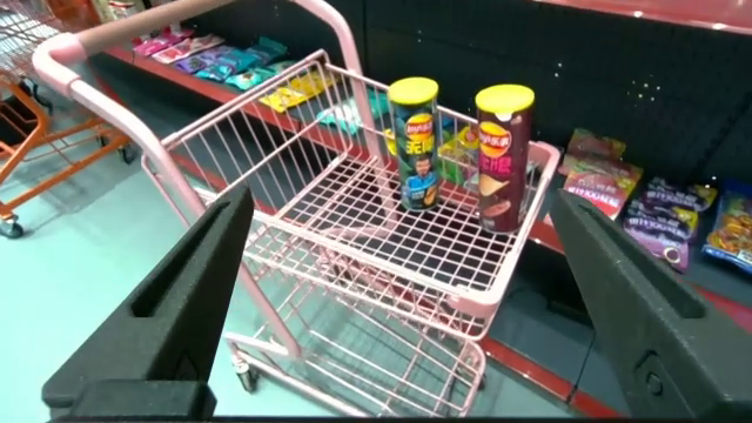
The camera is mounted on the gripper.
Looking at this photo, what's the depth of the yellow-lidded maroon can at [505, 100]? About 46.2 centimetres.
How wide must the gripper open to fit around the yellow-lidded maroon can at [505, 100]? About 6.1 centimetres.
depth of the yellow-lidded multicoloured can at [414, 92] About 53.0 centimetres.
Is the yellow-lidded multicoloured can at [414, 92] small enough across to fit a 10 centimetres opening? Yes.
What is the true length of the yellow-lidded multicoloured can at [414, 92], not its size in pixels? About 20.7 centimetres.
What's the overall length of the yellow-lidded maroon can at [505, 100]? About 20.9 centimetres.
